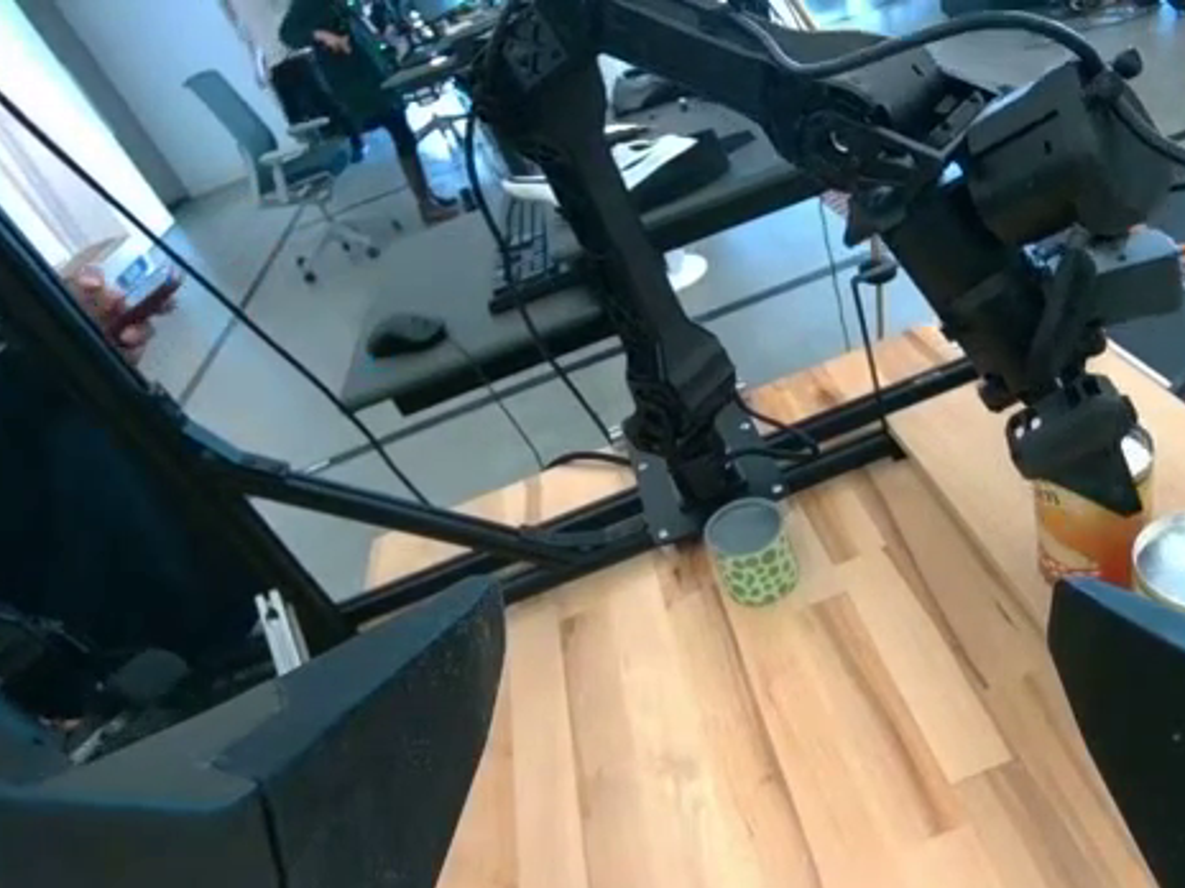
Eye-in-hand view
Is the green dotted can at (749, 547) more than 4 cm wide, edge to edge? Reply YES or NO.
YES
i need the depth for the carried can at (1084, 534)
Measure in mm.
479 mm from the camera.
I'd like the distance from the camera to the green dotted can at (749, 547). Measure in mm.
632 mm or so.
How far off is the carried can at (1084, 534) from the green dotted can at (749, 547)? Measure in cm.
Best guess: 24.3 cm.
